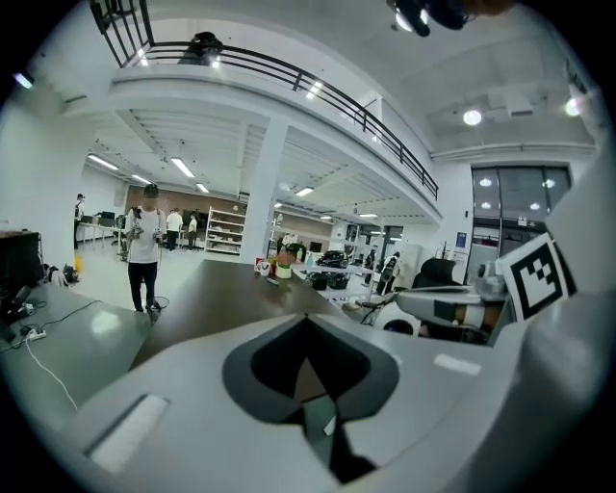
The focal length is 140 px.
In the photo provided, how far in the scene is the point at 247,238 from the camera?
1347 mm

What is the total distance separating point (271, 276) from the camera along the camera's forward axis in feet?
3.46

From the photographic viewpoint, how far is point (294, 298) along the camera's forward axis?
77.7 cm

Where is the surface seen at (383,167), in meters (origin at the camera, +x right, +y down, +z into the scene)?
(1.272, -1.287, 2.016)

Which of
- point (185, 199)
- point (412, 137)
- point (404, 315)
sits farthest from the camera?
point (185, 199)

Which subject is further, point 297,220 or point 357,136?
point 297,220

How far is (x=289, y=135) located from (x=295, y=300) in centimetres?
179.1

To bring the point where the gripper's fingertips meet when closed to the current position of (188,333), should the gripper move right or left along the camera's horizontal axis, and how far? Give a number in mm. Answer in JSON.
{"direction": "left", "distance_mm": 361}

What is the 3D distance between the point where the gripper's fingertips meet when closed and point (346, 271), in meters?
2.05

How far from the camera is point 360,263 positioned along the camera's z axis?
2.53 metres

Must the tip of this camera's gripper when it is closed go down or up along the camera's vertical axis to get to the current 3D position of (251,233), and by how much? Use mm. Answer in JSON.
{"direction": "up", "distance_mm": 178}

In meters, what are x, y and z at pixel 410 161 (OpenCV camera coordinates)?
(2.510, -2.029, 2.720)

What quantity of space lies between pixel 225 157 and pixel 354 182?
2869mm

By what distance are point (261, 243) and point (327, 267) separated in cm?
95.2

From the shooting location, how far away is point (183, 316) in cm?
39.1

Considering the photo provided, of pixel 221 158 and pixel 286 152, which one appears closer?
pixel 286 152

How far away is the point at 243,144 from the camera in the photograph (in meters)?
1.85

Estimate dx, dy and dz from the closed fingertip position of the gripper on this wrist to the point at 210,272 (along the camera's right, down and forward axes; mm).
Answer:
(-636, 117, 749)

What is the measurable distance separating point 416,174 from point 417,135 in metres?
1.51

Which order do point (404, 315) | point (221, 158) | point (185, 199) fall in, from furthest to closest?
point (185, 199) → point (221, 158) → point (404, 315)

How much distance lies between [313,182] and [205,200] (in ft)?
13.34

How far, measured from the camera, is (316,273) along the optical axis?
7.148 ft

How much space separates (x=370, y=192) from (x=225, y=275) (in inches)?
144.46

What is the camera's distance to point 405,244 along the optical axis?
4.31m

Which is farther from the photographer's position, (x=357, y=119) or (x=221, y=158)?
(x=221, y=158)

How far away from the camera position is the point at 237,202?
518.8 cm

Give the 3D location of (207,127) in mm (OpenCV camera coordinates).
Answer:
(-1487, -1817, 1595)
